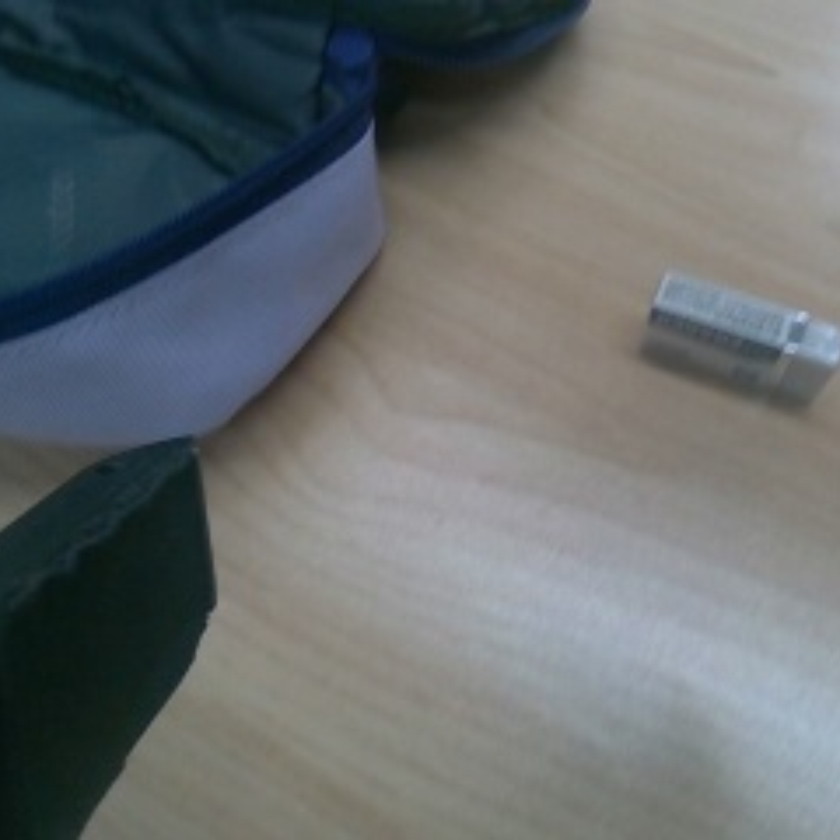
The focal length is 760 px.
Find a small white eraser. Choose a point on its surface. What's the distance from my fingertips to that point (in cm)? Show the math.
Where the fingertips would meet: at (563, 463), depth ≈ 11.2 cm
Small white eraser: at (729, 334), depth ≈ 17.1 cm
Ahead = object depth - fingertip depth = 17.1 - 11.2 = 5.9 cm
Right of the fingertips ≈ 4.2 cm
Down from the fingertips ≈ -2.6 cm
Straight-line distance = √(ahead² + right² + down²) = √(5.9² + 4.2² + (-2.6)²) = 7.7 cm
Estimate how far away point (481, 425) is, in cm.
17.8
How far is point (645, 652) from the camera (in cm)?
15.3
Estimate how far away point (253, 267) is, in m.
0.15
